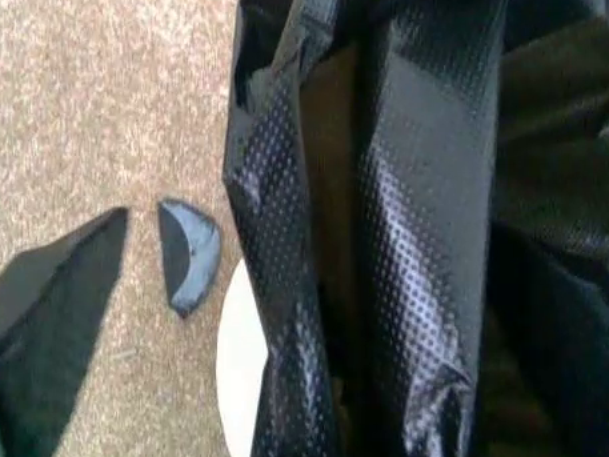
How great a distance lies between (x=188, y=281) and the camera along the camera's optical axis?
31.6 cm

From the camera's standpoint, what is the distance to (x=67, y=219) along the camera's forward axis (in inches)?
11.53

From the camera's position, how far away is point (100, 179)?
308 mm

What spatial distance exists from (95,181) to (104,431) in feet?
0.434

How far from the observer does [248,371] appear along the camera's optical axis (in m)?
0.313

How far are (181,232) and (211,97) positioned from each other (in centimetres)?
9.2

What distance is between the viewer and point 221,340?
0.317 meters

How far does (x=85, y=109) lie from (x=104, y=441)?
0.181 metres

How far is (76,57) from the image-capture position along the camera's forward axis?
31.8 centimetres

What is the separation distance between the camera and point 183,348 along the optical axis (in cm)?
30.9

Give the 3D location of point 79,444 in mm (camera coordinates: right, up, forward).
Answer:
(-148, -106, 270)

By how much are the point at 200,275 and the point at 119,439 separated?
0.101 metres

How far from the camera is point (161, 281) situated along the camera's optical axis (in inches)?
12.26

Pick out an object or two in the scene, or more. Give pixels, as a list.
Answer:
- bag (409, 232)

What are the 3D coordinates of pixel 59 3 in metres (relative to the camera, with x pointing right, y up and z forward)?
(-0.193, 0.133, 0.321)
